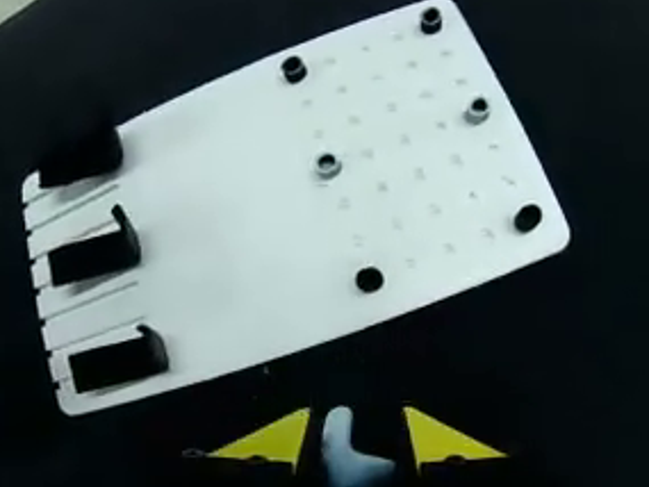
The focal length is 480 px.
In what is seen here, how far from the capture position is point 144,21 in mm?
292

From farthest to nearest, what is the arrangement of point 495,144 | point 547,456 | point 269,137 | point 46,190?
1. point 46,190
2. point 269,137
3. point 495,144
4. point 547,456

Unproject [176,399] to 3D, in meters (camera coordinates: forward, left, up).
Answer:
(0.236, 0.079, -0.081)

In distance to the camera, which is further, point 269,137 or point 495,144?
point 269,137

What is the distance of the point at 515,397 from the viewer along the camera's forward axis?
8.08 inches

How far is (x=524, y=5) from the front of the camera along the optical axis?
0.794 ft

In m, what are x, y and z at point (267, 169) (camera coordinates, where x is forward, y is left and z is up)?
(0.247, 0.030, 0.038)

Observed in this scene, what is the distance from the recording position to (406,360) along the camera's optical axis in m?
0.219

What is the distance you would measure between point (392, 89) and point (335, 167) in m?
0.054

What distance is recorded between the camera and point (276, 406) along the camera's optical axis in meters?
0.226

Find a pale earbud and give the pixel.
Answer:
(351, 483)

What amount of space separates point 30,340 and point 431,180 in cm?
25.9

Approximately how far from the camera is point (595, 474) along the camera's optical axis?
189mm

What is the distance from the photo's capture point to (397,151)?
23.6 cm

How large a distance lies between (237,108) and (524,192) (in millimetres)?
159

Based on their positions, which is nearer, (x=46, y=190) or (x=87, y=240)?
(x=87, y=240)

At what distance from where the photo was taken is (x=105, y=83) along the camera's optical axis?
287mm

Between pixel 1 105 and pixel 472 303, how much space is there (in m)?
0.369
